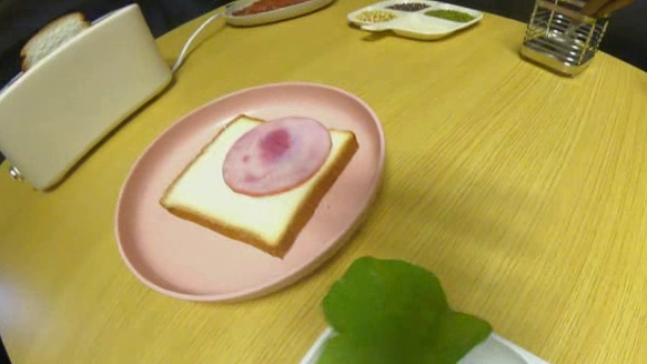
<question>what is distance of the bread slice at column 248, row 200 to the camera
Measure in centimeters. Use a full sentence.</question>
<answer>The distance from the camera to the bread slice at column 248, row 200 is 23.9 cm.</answer>
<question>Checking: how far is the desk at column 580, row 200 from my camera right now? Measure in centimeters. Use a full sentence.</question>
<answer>Measured from the camera, the desk at column 580, row 200 is 22.0 cm away.</answer>
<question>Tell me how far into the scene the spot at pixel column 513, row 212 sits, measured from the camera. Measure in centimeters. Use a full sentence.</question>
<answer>From where the picture was taken, the spot at pixel column 513, row 212 is about 22.4 cm away.</answer>
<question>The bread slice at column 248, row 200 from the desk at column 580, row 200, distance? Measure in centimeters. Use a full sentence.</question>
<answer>distance from the bread slice at column 248, row 200 to the desk at column 580, row 200 is roughly 23.6 cm</answer>
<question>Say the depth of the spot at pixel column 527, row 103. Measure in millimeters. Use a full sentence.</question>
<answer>The spot at pixel column 527, row 103 lies at roughly 306 mm from the camera.</answer>
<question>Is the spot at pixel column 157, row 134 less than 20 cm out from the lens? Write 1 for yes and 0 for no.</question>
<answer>0</answer>
